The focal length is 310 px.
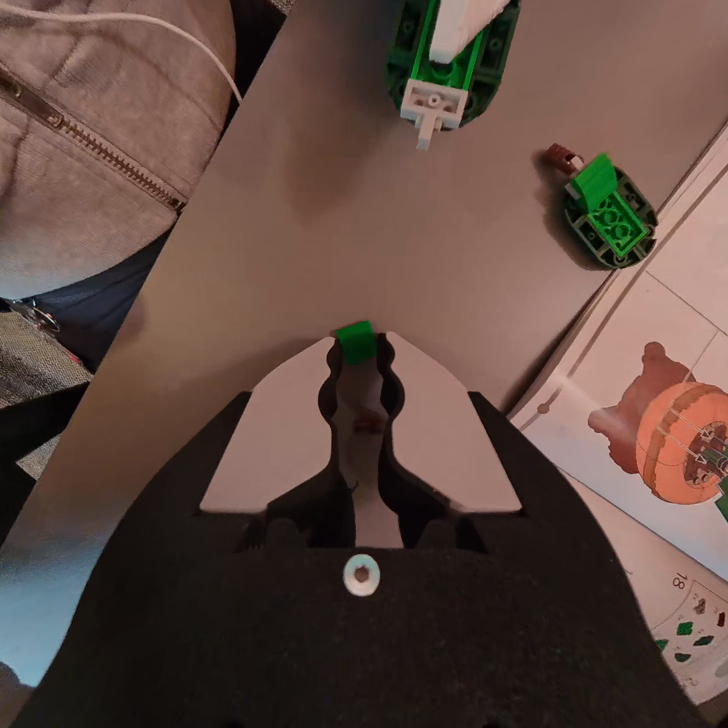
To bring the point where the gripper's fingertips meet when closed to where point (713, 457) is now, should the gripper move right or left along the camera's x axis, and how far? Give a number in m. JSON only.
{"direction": "right", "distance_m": 0.165}

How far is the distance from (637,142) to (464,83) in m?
0.110

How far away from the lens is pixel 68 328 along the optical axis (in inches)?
9.59

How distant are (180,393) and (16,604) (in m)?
0.148

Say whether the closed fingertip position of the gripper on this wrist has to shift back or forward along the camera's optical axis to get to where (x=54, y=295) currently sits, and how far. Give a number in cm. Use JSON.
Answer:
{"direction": "forward", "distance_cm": 8.1}

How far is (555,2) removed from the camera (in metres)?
0.129

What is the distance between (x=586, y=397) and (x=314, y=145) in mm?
168

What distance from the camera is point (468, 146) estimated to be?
13.7cm

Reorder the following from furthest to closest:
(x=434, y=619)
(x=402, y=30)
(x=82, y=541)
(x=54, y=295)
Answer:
(x=54, y=295) → (x=82, y=541) → (x=402, y=30) → (x=434, y=619)

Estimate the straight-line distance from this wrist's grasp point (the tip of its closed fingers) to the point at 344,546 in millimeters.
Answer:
106

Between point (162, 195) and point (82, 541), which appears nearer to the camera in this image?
point (82, 541)

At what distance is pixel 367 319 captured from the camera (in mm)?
146

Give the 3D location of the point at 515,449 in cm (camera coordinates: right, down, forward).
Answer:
(3.8, 2.1, 7.6)

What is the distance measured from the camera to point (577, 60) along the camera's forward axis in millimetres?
132

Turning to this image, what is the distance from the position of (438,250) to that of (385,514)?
0.132m

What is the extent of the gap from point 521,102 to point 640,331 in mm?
116

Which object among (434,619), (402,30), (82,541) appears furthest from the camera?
(82,541)

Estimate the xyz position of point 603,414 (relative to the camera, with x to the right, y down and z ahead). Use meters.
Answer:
(0.110, 0.023, 0.140)

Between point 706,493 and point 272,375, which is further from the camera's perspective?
point 706,493

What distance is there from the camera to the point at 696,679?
0.518ft

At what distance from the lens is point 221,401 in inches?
5.92

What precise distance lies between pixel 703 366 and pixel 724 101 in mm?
116

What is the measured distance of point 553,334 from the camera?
0.146m

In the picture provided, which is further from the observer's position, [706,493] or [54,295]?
[54,295]

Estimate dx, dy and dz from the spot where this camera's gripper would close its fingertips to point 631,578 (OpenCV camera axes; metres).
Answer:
(0.133, 0.115, 0.007)

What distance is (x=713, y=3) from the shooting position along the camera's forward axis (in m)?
0.128

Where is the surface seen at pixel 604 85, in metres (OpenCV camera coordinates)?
(0.105, -0.121, 0.133)
